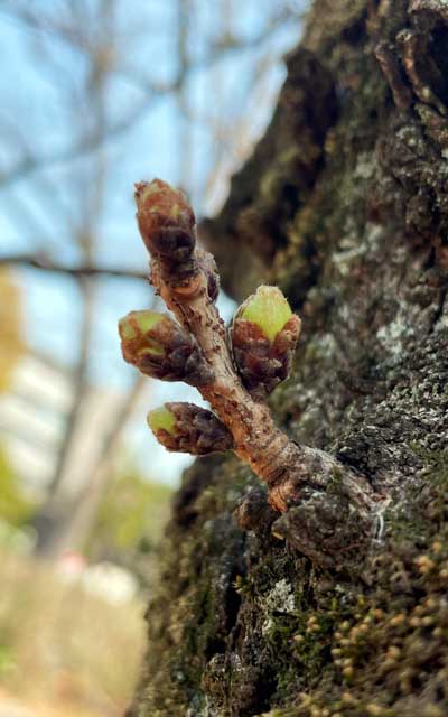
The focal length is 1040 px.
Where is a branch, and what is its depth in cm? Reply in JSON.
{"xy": [244, 384], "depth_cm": 8.0}
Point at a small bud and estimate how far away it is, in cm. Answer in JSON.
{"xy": [264, 341], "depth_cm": 7.9}
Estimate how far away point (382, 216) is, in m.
0.103
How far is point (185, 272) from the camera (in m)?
0.076
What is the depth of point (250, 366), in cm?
8.0
